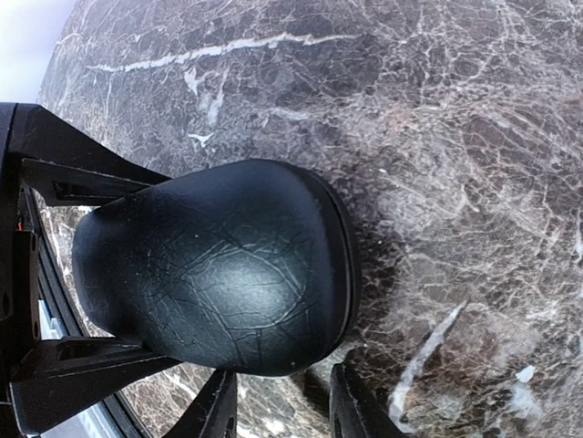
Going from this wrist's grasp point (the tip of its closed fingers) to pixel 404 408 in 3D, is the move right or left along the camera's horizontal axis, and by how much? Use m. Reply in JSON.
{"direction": "right", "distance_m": 0.039}

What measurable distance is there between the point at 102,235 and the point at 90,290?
0.085 ft

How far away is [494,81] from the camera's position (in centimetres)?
7.3

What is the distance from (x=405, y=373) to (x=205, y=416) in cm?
6.1

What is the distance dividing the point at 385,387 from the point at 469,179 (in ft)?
0.226

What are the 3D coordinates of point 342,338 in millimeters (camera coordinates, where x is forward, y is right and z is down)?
(76, 15, 31)

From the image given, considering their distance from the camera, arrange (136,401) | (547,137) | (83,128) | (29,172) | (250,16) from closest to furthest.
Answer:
(547,137) < (29,172) < (250,16) < (136,401) < (83,128)

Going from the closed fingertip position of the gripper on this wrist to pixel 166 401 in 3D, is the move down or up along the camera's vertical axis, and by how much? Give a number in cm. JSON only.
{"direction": "down", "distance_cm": 5.0}

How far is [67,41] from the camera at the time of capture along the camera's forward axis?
1.053ft

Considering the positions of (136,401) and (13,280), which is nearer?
(13,280)

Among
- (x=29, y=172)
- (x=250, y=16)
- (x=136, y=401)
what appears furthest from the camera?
(x=136, y=401)

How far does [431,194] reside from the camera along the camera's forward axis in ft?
0.276

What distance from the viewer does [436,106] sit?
0.083 meters

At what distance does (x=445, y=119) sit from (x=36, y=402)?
15.2 cm

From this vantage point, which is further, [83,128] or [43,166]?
[83,128]

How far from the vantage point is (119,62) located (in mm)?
199

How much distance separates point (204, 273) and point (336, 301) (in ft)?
0.110

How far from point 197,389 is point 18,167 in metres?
0.124

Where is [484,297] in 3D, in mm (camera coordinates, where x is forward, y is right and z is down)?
(74, 57, 22)

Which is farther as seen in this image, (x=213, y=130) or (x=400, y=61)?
(x=213, y=130)

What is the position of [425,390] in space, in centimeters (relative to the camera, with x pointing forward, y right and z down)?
(8.0, 4.4, 5.3)

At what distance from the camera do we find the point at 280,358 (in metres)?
0.071

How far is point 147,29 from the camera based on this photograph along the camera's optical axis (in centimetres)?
18.1

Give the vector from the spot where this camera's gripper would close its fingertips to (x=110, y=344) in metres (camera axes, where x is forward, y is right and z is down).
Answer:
(0.012, -0.070, -0.002)

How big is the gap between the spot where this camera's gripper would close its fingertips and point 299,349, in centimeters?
3.2

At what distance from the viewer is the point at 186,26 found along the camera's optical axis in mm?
154

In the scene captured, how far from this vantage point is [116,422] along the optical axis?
0.185 m
